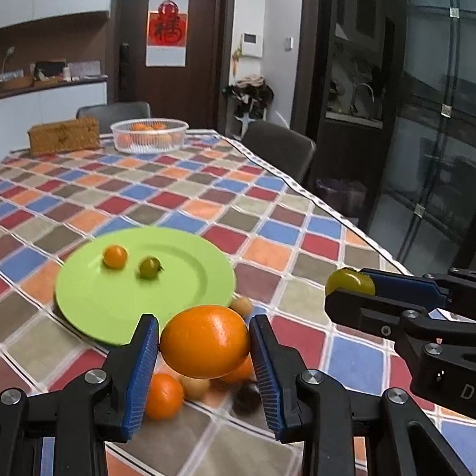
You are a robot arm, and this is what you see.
Operator: Suppose the image is mirrored so that its top and bottom trade places. Is the white basket at (x=134, y=142) then on the left or right side?
Robot: left
Operator: When the green plate at (x=105, y=303) is dragged toward the photo's centre, which side of it leads, right or left?
Robot: right
